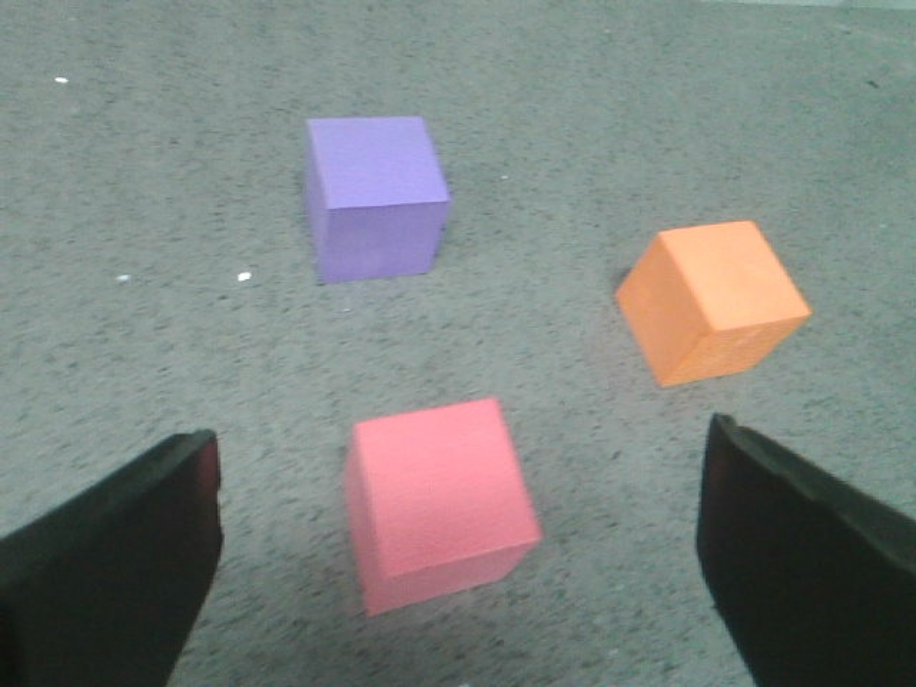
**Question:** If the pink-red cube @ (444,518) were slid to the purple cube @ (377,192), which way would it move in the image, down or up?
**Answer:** up

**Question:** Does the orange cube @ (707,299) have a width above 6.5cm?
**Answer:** yep

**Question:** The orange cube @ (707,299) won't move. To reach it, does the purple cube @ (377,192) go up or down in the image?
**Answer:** down

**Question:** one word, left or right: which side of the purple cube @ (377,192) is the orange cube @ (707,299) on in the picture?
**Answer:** right

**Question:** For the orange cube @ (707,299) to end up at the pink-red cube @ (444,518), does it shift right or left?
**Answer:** left

